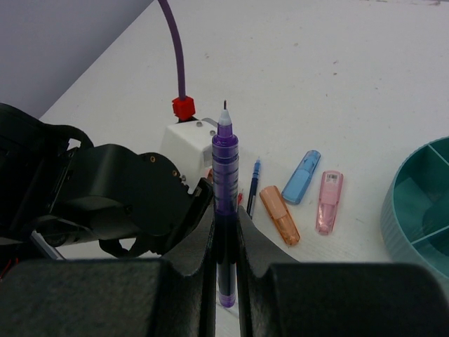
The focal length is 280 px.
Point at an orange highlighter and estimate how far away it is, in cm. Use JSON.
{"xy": [273, 201], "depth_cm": 37.1}
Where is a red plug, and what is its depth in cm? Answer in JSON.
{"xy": [183, 108], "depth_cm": 27.3}
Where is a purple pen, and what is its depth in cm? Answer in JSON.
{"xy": [225, 142], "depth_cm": 9.7}
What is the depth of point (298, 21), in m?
0.55
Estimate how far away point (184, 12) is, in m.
0.68
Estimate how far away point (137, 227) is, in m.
0.18
